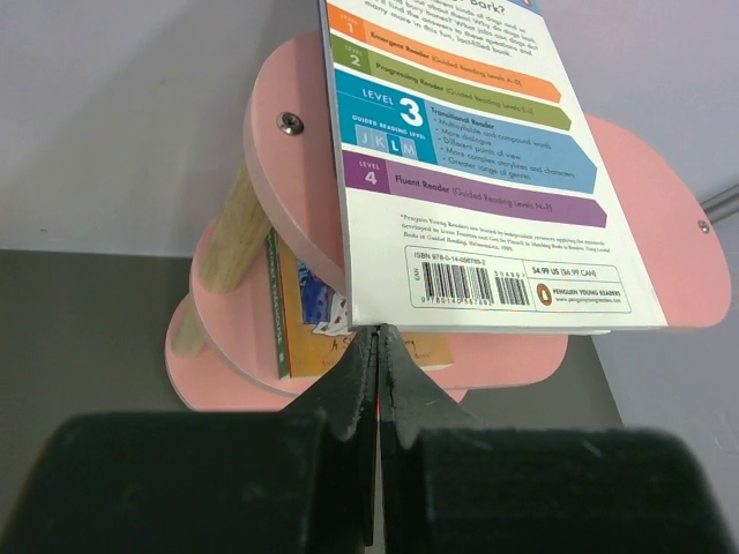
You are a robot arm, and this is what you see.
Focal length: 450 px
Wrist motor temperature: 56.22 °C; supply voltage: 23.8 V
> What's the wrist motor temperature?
56.22 °C
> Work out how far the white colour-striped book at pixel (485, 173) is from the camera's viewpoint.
Roughly 20.3 centimetres
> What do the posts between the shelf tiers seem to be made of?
They seem to be made of light-coloured wood.
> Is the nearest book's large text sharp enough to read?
Yes, it's readable
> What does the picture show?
A dark two-fingered gripper is in front of a pink tiered shelf with wooden posts, which holds a white book with coloured bands and another book lower down.
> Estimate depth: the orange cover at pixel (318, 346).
Roughly 31.5 centimetres
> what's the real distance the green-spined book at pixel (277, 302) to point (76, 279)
Roughly 27.3 centimetres
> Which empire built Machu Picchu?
The Inca Empire
